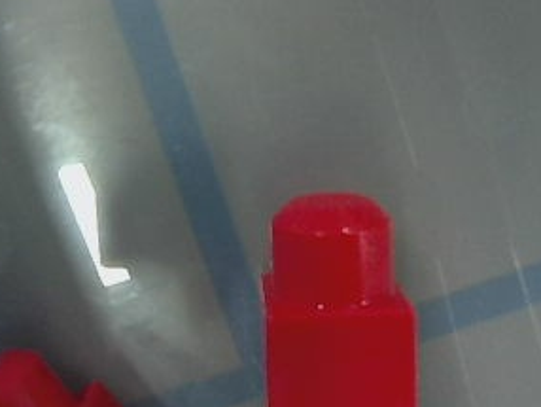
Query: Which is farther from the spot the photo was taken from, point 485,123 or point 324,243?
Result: point 485,123
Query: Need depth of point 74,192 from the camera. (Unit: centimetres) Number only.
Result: 20.4
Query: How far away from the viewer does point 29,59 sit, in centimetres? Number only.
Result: 19.8
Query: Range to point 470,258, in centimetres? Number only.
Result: 21.4
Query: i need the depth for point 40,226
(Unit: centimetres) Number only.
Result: 20.5
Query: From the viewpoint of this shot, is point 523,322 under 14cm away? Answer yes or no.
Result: No.
